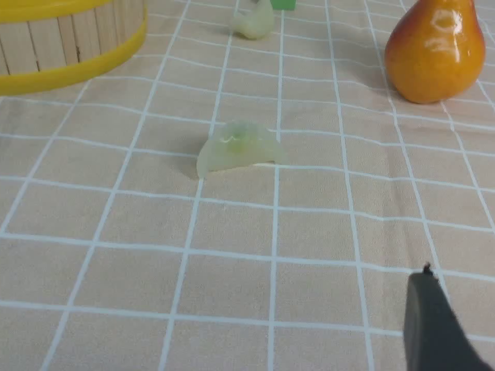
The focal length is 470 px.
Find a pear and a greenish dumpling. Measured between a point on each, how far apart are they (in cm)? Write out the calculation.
Pear: pixel (433, 49), depth ≈ 37.5 cm
Greenish dumpling: pixel (238, 147), depth ≈ 30.8 cm
Difference in the image plane ≈ 17.1 cm
Depth difference = 37.5 - 30.8 = 6.7 cm
Straight-line distance = sqrt(difference in the image plane^2 + depth difference^2) = sqrt(17.1^2 + 6.7^2) = 18.4 cm
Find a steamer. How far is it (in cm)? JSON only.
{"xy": [29, 47], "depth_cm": 32.0}
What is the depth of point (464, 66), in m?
0.38
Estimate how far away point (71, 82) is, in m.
0.35
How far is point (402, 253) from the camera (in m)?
0.28
